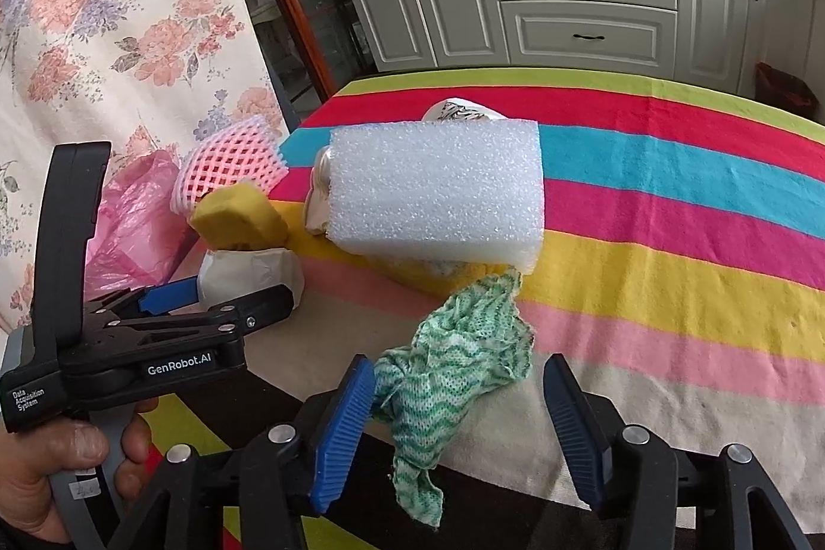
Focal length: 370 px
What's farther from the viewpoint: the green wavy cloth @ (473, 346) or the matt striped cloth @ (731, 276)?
The matt striped cloth is further.
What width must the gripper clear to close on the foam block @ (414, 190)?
I'd say 0.055 meters.
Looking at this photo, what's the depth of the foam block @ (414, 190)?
Its depth is about 0.132 meters.
